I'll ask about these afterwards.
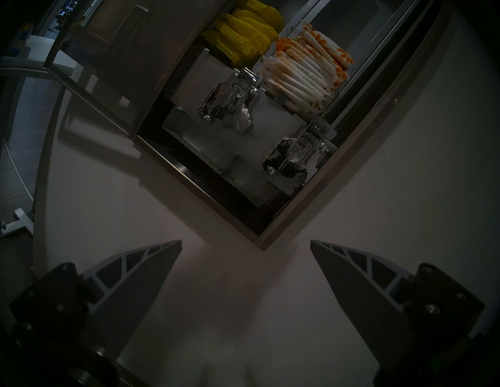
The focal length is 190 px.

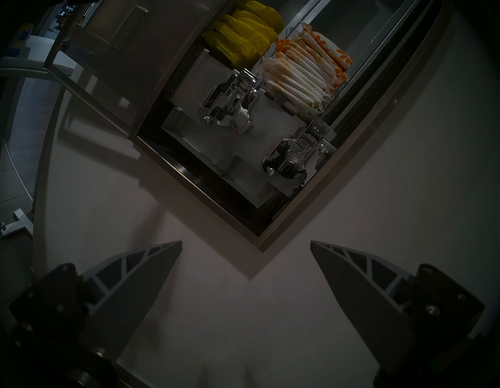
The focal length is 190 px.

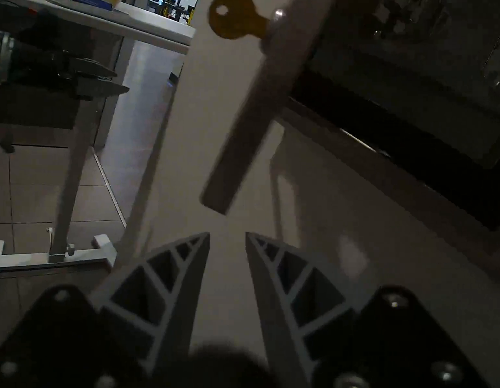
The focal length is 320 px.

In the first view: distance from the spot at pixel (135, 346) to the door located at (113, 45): 80 centimetres
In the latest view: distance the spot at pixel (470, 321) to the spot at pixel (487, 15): 27 centimetres
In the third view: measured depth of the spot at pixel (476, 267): 27 centimetres
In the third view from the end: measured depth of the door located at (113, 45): 27 centimetres
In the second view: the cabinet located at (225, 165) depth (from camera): 32 centimetres
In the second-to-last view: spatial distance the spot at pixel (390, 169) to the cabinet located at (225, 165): 28 centimetres
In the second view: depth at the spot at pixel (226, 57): 28 centimetres
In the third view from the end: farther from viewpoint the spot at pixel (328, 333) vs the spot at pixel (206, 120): The spot at pixel (328, 333)
